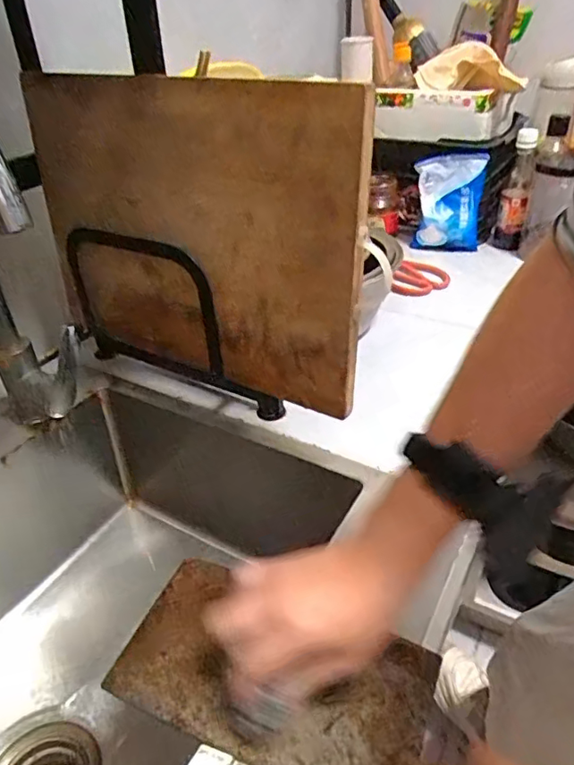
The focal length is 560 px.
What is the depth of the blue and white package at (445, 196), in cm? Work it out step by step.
Edges: (451, 153), (451, 250)
Real size ~ 16.3 cm
Size in the image = 250 - 153 = 97 px
Depth = focal length * real size / size in the image = 560 * 16.3 / 97 = 94.1 cm
